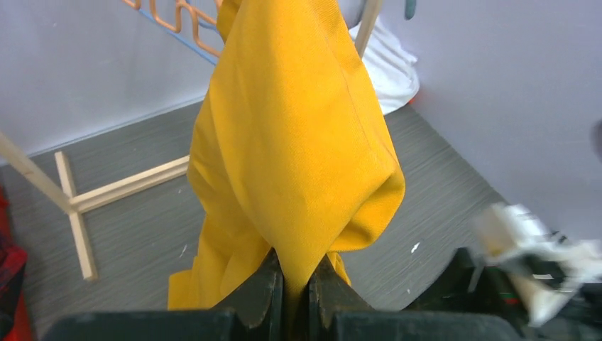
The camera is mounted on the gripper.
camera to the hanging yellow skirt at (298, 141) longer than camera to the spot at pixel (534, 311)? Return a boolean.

false

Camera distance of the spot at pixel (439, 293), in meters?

0.262 m.

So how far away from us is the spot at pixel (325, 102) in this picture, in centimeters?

Close to 11.6 cm.

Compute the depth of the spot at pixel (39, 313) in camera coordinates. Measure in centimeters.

The camera is 46.6 cm from the spot at pixel (39, 313).

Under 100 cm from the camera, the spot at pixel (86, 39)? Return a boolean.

true

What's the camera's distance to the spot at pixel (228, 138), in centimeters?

The depth is 13.5 cm.

